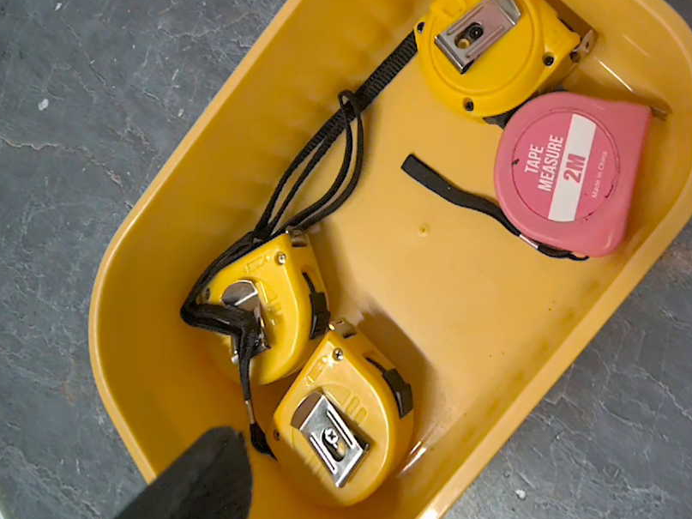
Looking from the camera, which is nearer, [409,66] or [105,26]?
[409,66]

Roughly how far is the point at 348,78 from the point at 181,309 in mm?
126

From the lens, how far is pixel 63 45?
0.392 meters

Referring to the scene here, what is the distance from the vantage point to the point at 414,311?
270 mm

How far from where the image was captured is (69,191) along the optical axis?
38.3 centimetres

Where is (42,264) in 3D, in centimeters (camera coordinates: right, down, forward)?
(-16.9, -0.3, 39.1)

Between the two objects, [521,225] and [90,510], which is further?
[90,510]

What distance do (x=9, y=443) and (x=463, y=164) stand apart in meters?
0.299

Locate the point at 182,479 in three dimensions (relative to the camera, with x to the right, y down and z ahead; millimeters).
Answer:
(-21, 27, 94)

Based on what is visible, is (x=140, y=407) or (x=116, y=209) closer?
(x=140, y=407)

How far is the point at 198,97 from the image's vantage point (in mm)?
338

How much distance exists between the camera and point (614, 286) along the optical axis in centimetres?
16.9

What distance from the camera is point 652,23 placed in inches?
6.37

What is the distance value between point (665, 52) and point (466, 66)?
0.081 metres

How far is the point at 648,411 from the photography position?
0.726 ft

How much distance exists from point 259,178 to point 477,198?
0.103 meters

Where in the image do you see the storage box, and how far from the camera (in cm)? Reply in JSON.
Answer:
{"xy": [455, 288], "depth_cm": 26.0}

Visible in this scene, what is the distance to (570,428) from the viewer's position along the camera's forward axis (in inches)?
9.33
